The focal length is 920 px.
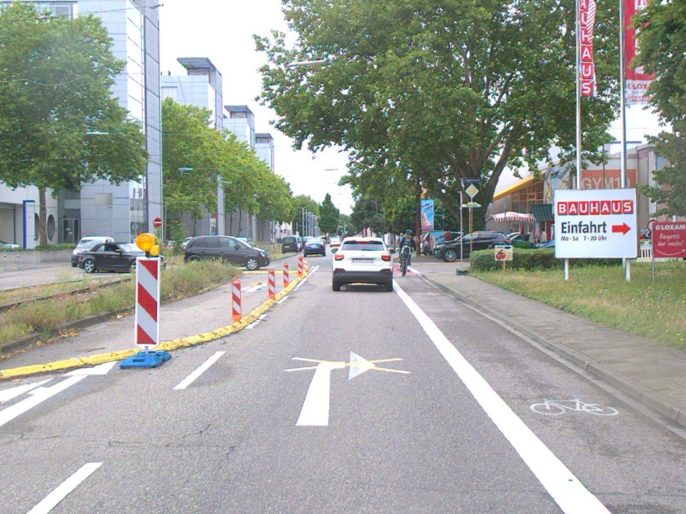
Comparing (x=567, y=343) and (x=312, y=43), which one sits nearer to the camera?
(x=567, y=343)

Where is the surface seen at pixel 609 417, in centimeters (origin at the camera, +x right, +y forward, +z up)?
(233, 794, -134)

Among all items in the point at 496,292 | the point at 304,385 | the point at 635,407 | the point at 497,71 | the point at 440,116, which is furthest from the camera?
the point at 497,71

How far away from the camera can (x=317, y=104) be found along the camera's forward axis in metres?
52.5

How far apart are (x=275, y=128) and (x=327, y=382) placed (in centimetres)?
4876

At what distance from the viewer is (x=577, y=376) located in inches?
405

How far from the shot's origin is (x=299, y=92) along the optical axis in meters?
55.6

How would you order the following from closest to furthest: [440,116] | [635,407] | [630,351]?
[635,407] → [630,351] → [440,116]

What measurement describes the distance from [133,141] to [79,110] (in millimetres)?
4365

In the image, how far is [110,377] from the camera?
10.6m

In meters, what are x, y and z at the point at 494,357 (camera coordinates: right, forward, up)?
(1.97, 11.87, -1.25)

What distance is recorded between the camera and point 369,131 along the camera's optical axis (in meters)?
54.4

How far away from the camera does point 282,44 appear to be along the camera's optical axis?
5622 cm

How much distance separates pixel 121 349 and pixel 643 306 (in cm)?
896

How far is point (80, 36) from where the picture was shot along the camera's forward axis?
69060 mm

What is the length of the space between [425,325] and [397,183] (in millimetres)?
43261

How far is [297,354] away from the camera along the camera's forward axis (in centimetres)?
1200

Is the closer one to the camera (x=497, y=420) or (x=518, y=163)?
(x=497, y=420)

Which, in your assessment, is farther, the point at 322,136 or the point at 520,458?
the point at 322,136

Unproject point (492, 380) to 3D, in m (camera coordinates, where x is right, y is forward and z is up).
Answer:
(1.63, 9.96, -1.29)

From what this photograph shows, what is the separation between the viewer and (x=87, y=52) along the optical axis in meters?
66.6

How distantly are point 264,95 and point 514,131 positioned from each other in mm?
15704

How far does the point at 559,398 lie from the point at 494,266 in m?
24.4
